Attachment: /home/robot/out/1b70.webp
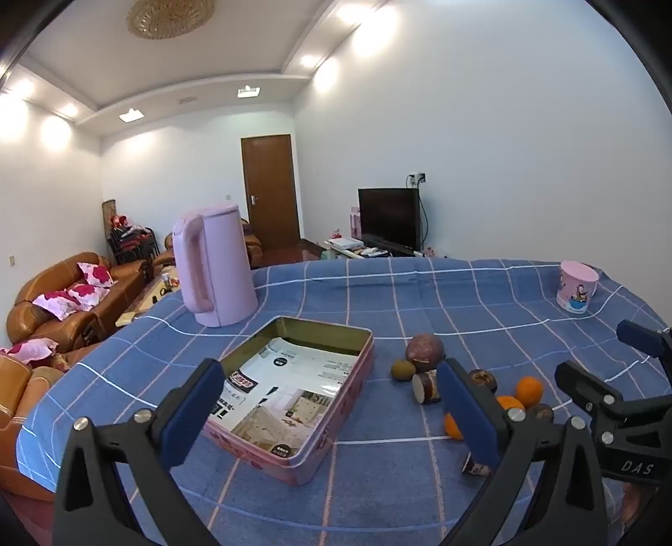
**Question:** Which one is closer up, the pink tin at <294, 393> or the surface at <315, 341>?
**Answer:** The pink tin at <294, 393>.

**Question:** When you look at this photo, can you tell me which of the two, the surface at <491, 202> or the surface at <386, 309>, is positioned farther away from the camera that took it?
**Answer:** The surface at <491, 202>.

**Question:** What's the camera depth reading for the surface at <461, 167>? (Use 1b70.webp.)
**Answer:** ~130 centimetres.

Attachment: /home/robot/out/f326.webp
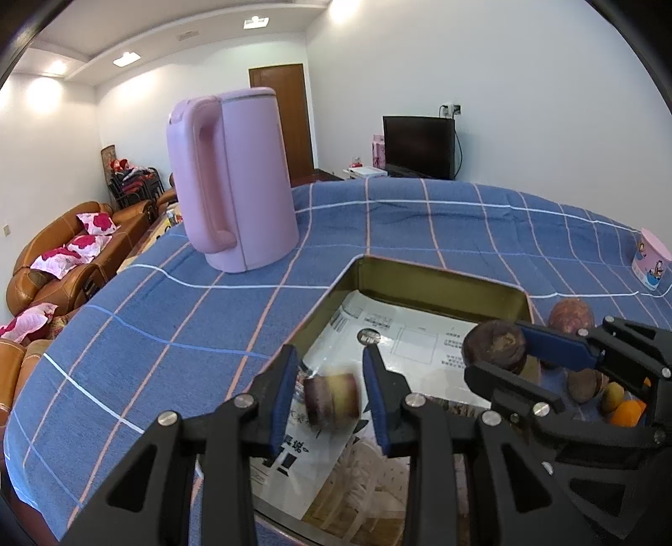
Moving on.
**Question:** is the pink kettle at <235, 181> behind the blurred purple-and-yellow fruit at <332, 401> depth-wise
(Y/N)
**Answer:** Y.

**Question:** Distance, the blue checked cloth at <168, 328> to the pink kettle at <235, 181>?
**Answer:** ~17 centimetres.

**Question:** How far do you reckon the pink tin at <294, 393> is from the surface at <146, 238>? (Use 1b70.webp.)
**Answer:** ~407 centimetres.

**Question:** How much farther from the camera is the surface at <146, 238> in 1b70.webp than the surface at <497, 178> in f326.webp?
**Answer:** 199 centimetres.

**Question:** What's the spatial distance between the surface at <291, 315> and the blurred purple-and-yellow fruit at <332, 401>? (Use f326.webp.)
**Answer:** ~12 centimetres.

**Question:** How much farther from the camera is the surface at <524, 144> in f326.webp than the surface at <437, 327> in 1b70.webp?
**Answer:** 51 centimetres.

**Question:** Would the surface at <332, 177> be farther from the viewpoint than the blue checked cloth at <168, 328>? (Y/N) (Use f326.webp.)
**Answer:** Y.

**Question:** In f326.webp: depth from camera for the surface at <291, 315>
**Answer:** ~23 centimetres.

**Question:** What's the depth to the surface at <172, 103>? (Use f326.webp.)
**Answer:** ~258 centimetres.

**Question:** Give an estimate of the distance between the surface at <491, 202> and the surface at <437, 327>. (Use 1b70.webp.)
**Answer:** ~122 centimetres.

